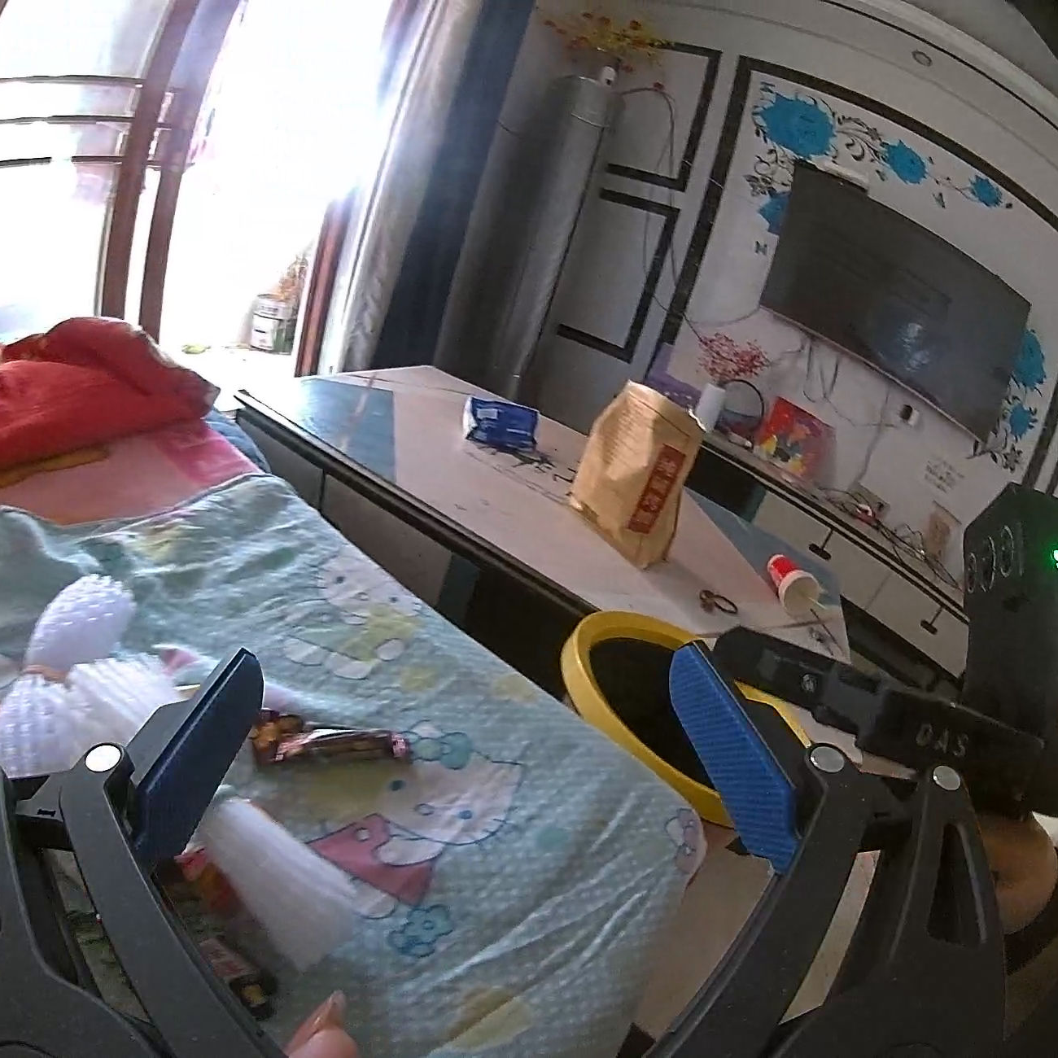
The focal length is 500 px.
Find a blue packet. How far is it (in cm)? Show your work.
Pixel: (499, 424)
Opposite edges: (464, 419), (535, 429)
Size in pixels = √((535 − 464)² + (429 − 419)²) = 72 px
Actual size ≈ 15.8 cm
Distance = focal length × actual size / size in pixels = 500 × 15.8 / 72 = 109.7 cm
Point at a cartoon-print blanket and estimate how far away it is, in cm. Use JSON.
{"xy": [522, 865], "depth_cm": 19.1}
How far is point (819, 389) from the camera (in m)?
1.718
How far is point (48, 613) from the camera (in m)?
0.173
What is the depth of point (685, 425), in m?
0.694
